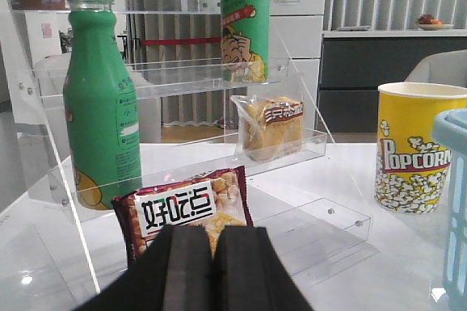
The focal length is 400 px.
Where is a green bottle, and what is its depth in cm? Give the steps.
Location: (101, 109)
Endpoints: (63, 101), (135, 92)
Apparent span = √((135 − 63)² + (101 − 92)²) = 73 px
Physical span ≈ 6.5 cm
Depth = focal length × physical span ÷ apparent span = 400 × 6.5 ÷ 73 = 35.6 cm
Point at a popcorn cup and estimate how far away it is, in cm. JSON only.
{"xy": [412, 145], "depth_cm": 54.5}
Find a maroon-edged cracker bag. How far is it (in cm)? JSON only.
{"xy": [186, 210], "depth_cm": 37.2}
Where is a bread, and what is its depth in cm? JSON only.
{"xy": [272, 127], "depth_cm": 48.1}
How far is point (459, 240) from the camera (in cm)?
36.7
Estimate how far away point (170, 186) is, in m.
0.371
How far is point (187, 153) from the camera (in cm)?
86.8
